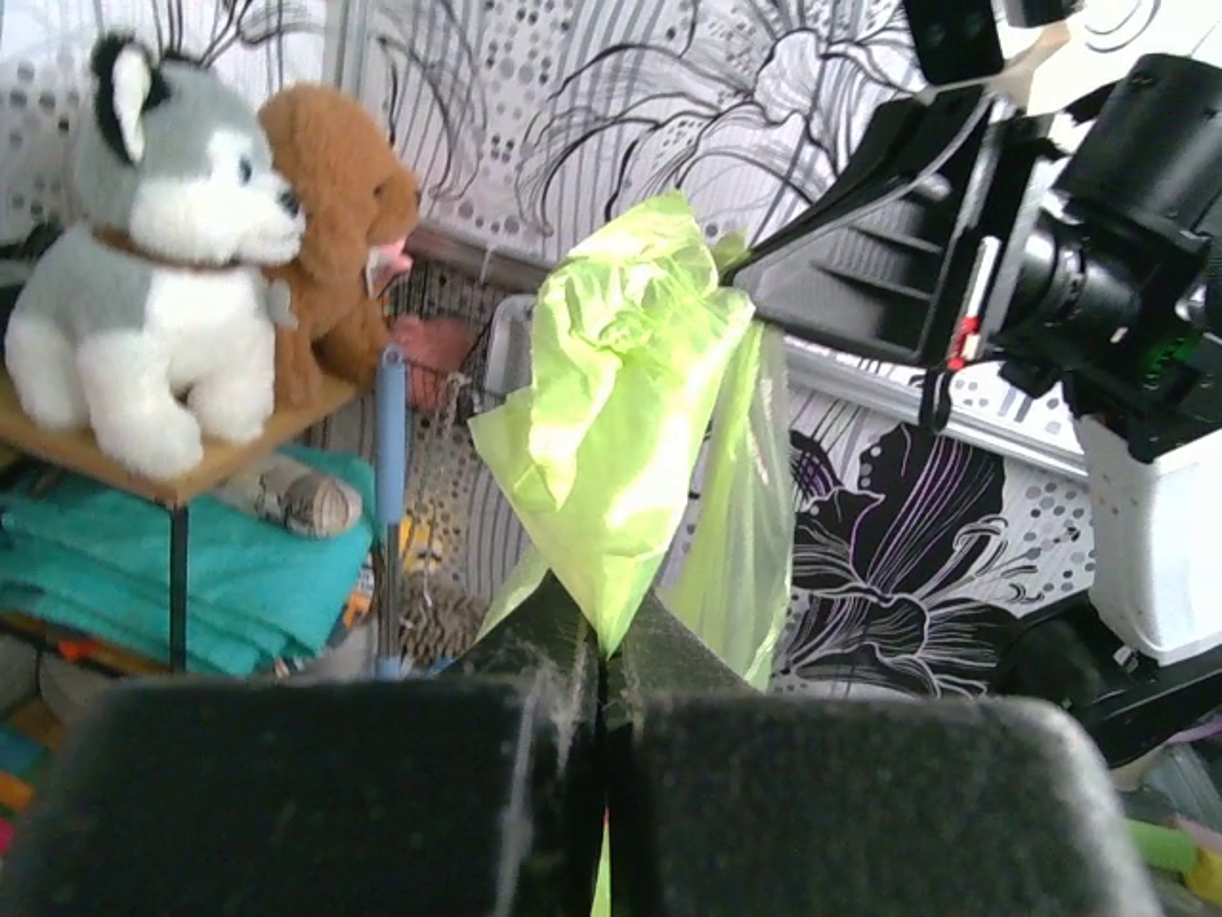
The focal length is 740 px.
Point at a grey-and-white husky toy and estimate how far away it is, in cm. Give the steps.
Position in the image: (146, 310)
Opposite edges: (112, 457), (227, 86)
Apparent size = sqrt((227 - 112)**2 + (457 - 86)**2) = 388 px
True size ~ 22.9 cm
Depth = focal length * true size / apparent size = 740 * 22.9 / 388 = 43.7 cm
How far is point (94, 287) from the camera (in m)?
0.42
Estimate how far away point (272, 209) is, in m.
0.44
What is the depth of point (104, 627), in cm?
49.9
